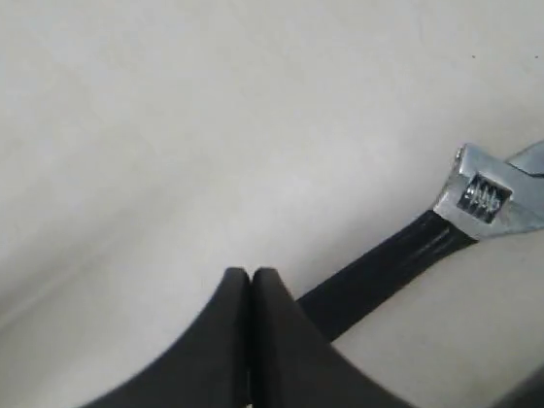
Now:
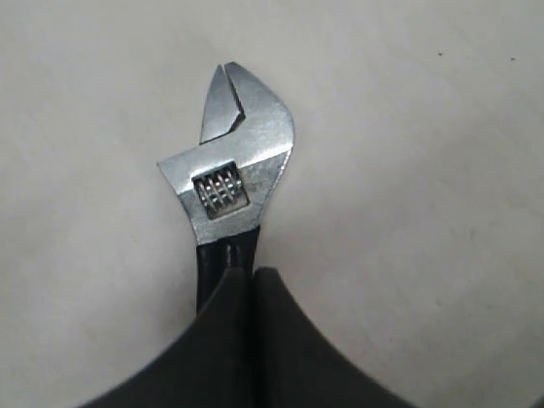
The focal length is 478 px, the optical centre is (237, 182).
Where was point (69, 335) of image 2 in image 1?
[195, 272]
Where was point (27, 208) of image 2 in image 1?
[165, 179]
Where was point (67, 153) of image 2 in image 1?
[192, 138]
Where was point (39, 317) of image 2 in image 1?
[174, 258]
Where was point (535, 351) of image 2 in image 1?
out of view
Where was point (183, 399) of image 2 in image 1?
on the gripper
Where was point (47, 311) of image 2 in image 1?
[179, 254]
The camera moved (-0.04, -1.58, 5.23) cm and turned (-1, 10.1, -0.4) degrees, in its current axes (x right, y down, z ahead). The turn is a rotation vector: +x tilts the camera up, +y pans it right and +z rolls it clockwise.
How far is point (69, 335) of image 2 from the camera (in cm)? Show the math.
In image 1: (195, 272)
Lens distortion: small
Corrected for the turn = (195, 272) rotated by (1, -10.1, 0.4) degrees = (107, 265)
Shift in y = 265 - 335 = -70 px
Pixels from centre = 265 - 182 = 83 px
Depth = (focal length * move down - pixels from centre * move ahead) / shift = (478 * (-1.58) - 83 * 5.23) / (-70) = (-755.24 - 434.09) / (-70) = -1189.33 / (-70) = 17.0 cm
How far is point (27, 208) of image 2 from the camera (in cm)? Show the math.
In image 1: (165, 179)
Lens distortion: small
Corrected for the turn = (165, 179) rotated by (1, -10.1, 0.4) degrees = (76, 169)
Shift in x = 76 - 27 = 49 px
Pixels from centre = 76 - 237 = -161 px
Depth = (focal length * move right - pixels from centre * move ahead) / shift = (478 * (-0.04) - (-161) * 5.23) / 49 = (-19.12 - (-842.03)) / 49 = 822.91 / 49 = 16.8 cm
